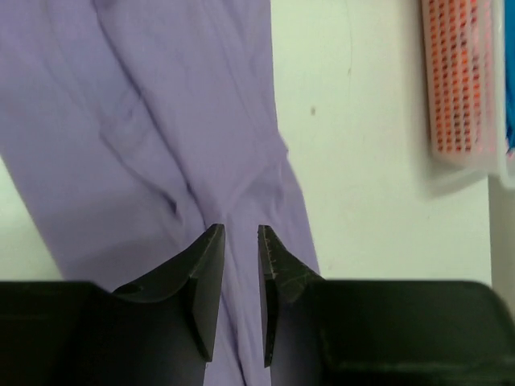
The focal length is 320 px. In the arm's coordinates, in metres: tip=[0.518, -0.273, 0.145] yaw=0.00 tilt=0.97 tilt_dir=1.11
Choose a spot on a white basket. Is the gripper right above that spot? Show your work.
White basket: pixel (463, 30)
Spot straight below the gripper: (160, 210)
Error right in the picture ≈ 0.337 m
Error up in the picture ≈ 0.200 m
Picture right, in the arm's axes = (cos(yaw), sin(yaw)) = (cos(0.00), sin(0.00)) = (1.000, 0.000)
Picture up, in the arm's axes = (-sin(yaw), cos(yaw)) = (0.000, 1.000)
Move = error right × picture right + error up × picture up = 0.337 × (1.000, 0.000) + 0.200 × (0.000, 1.000) = (0.337, 0.200) m
Goal = tip + move = (0.518, -0.273) + (0.337, 0.200) = (0.855, -0.073) m
Distance to move = √(0.337² + 0.200²) = 0.392 m
Lined up (within 0.02 m)? 0.392 ≥ 0.02, so no
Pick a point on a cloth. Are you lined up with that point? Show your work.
Cloth: pixel (140, 138)
Spot straight below the gripper: (160, 210)
Error right in the picture ≈ -0.016 m
Error up in the picture ≈ 0.057 m
Picture right, in the arm's axes = (cos(yaw), sin(yaw)) = (cos(0.00), sin(0.00)) = (1.000, 0.000)
Picture up, in the arm's axes = (-sin(yaw), cos(yaw)) = (0.000, 1.000)
Move = error right × picture right + error up × picture up = -0.016 × (1.000, 0.000) + 0.057 × (0.000, 1.000) = (-0.016, 0.057) m
Goal = tip + move = (0.518, -0.273) + (-0.016, 0.057) = (0.502, -0.216) m
Distance to move = √((-0.016)² + 0.057²) = 0.059 m
Lined up (within 0.02 m)? 0.059 ≥ 0.02, so no
